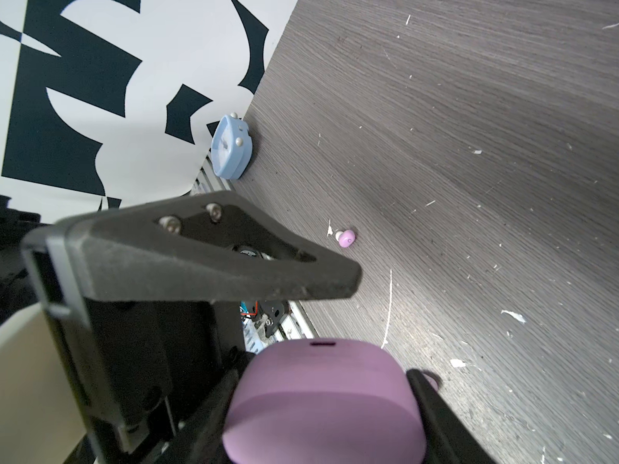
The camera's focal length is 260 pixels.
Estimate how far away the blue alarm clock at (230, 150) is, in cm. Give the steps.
Actual span ≈ 10.2 cm
Opposite edges: (220, 177), (242, 120)
Apparent span = sqrt((242 - 220)^2 + (177 - 120)^2) = 61 px
Distance = focal length * actual span / apparent span = 260 * 10.2 / 61 = 43.5 cm
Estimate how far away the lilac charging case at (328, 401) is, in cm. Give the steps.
Actual span ≈ 5.3 cm
Opposite edges: (231, 401), (416, 401)
Apparent span = 416 - 231 = 185 px
Distance = focal length * actual span / apparent span = 260 * 5.3 / 185 = 7.4 cm
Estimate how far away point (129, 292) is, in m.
0.075
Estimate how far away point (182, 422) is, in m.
0.104
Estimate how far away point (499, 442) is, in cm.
20.3
